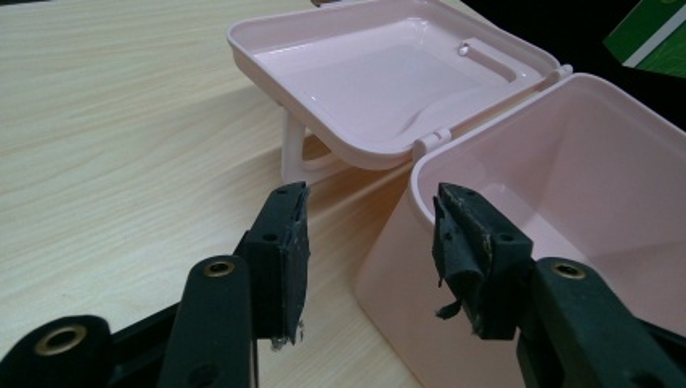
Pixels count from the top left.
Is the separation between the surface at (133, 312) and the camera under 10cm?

no

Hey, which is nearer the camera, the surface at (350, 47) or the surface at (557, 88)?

the surface at (557, 88)

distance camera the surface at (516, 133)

24.8cm

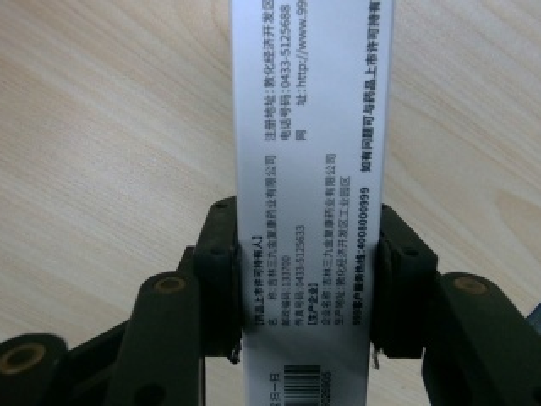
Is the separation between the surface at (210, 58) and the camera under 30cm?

yes

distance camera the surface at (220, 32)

14.8cm

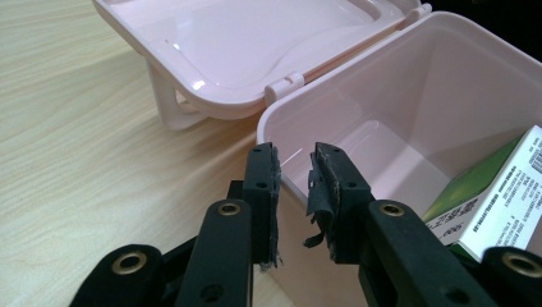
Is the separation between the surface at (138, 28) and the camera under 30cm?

yes

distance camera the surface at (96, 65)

28.5cm

